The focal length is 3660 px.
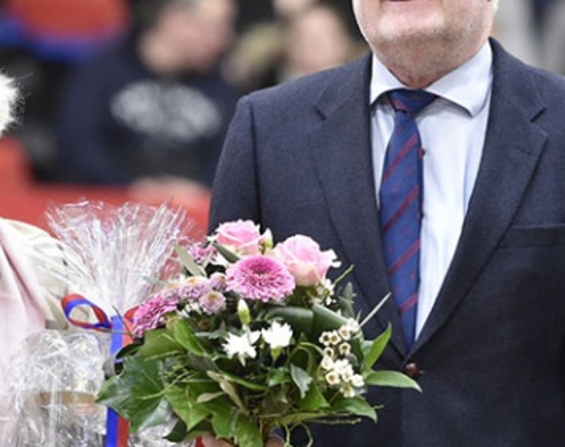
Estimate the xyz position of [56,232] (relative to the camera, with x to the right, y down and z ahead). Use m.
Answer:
(-0.37, 0.01, 5.96)

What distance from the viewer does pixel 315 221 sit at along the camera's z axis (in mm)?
6088

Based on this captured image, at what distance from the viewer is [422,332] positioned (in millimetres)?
5875

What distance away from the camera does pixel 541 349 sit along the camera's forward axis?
234 inches

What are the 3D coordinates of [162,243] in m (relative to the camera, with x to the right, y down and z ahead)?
(-0.19, 0.03, 5.85)

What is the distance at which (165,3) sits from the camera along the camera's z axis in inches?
598

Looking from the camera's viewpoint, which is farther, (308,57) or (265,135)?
(308,57)

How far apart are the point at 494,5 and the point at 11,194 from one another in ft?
20.5

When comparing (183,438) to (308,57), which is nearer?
(183,438)

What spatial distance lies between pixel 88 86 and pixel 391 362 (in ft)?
29.3

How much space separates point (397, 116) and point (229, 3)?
9471 mm

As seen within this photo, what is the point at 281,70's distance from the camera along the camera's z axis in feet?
51.4

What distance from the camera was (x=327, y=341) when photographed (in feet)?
17.3

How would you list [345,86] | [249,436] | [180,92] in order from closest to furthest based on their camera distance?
[249,436] → [345,86] → [180,92]

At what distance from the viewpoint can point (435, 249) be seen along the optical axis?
5.99 m

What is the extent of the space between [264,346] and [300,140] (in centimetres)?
102

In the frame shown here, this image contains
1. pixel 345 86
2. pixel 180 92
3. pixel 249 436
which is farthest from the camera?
pixel 180 92

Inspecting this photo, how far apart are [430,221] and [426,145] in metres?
0.16

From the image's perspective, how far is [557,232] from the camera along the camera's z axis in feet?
19.6

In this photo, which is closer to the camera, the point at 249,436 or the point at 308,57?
the point at 249,436

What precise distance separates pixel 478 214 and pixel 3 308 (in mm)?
791

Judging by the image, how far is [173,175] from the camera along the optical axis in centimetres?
1457

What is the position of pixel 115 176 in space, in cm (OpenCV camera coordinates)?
(-67, -19, 1458)
